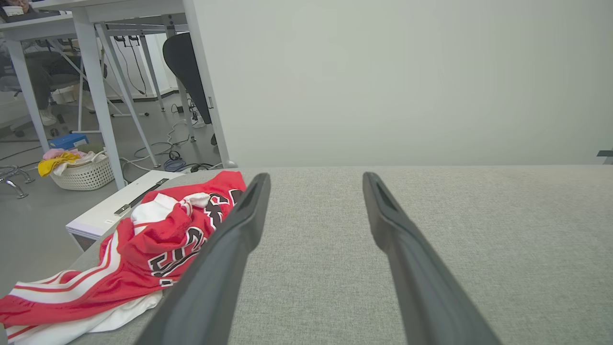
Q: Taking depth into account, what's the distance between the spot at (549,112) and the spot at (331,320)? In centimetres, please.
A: About 79.4 centimetres.
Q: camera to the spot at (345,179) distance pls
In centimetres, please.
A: About 43.1 centimetres.
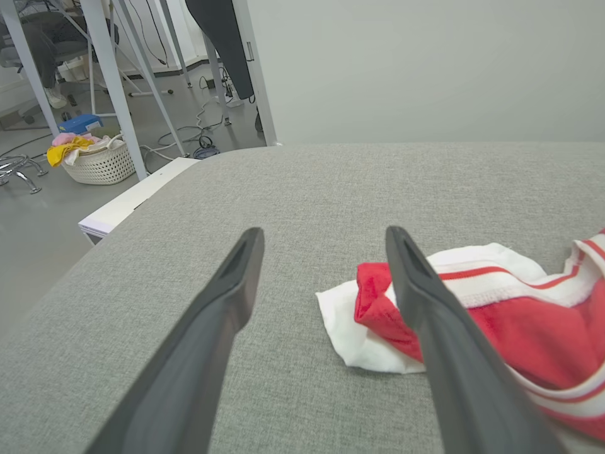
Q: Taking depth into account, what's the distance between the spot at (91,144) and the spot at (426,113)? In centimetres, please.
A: About 127.9 centimetres.
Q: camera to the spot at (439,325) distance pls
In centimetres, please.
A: About 7.0 centimetres.
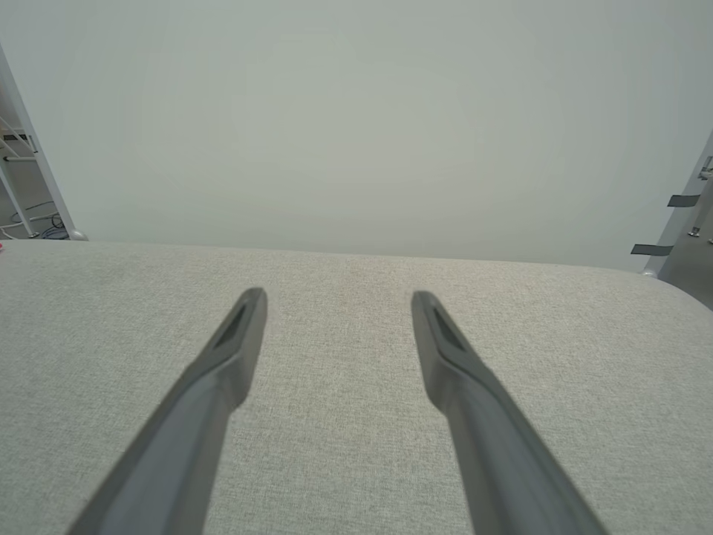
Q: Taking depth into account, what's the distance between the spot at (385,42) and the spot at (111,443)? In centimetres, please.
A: About 57.8 centimetres.
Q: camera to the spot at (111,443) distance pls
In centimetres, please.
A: About 23.5 centimetres.
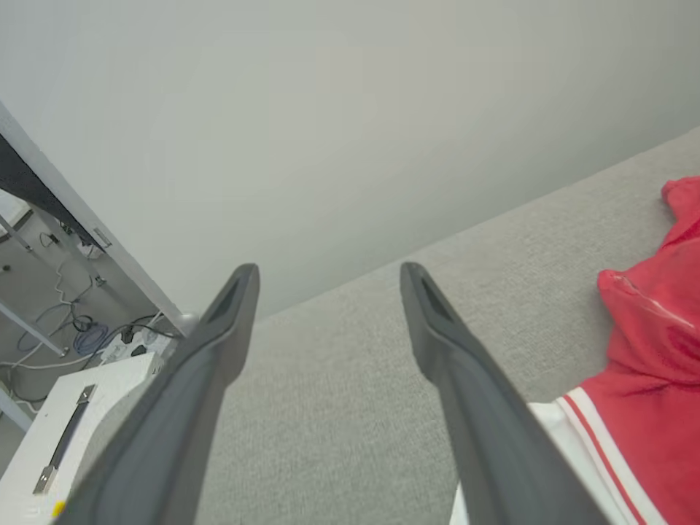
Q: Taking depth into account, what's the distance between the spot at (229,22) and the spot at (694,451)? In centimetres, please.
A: About 53.8 centimetres.
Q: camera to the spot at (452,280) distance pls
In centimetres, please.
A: About 35.4 centimetres.
